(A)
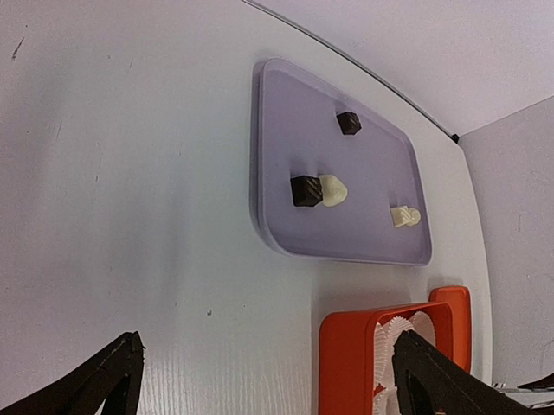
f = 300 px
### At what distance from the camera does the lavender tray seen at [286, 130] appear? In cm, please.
29.4 cm

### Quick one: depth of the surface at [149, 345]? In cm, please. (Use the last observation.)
16.8 cm

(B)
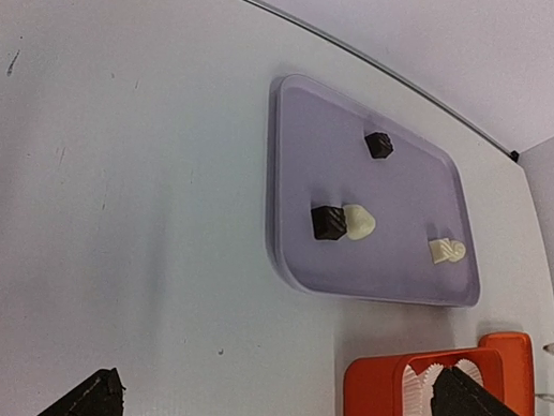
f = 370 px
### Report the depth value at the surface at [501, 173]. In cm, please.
63.7 cm

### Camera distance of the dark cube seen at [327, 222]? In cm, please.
30.1 cm

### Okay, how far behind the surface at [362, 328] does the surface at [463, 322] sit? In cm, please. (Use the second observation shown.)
9.1 cm

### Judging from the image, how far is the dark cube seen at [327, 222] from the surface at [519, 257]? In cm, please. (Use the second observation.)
48.0 cm

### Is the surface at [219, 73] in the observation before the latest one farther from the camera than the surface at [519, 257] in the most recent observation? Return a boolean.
False

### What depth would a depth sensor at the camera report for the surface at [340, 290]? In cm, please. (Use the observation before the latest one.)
28.0 cm

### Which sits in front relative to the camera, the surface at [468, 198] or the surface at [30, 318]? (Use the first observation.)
The surface at [30, 318]

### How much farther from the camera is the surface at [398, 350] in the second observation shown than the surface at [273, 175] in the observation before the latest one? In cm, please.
5.1 cm

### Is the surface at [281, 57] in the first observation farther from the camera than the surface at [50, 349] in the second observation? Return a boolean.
True

